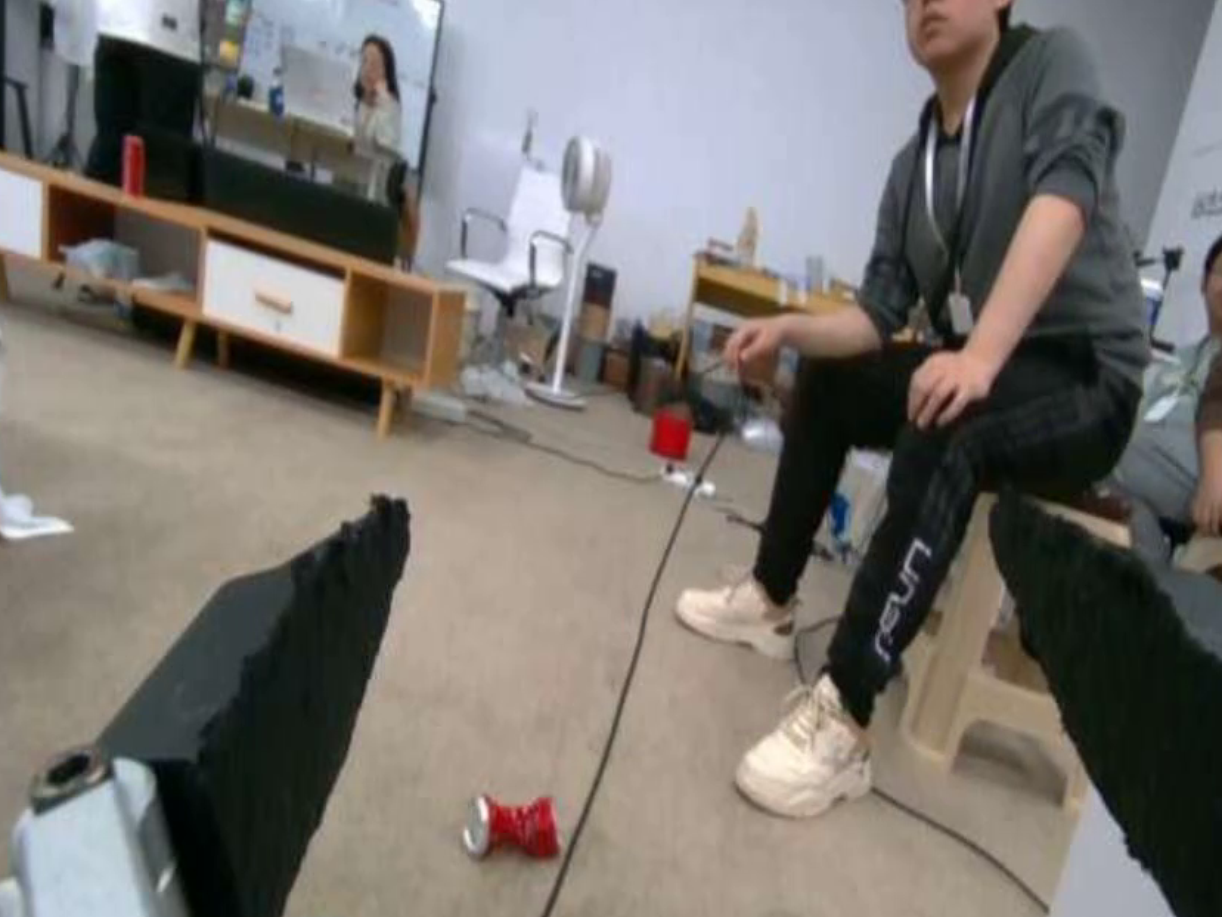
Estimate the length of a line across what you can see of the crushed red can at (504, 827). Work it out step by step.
True size ≈ 10.9 cm
Edge pixels: (465, 827), (558, 829)
Size in the image = sqrt((558 - 465)^2 + (829 - 827)^2) = 93 px
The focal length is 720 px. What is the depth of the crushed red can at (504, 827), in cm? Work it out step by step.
Distance from the camera = focal length * true size / size in the image = 720 * 10.9 / 93 = 84.4 cm
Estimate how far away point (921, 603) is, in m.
1.152
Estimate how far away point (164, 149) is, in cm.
238.9
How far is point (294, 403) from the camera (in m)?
2.344
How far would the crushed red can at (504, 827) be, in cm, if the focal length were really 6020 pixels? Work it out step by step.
Distance from the camera = focal length * true size / size in the image = 6020 * 10.9 / 93 = 705.6 cm
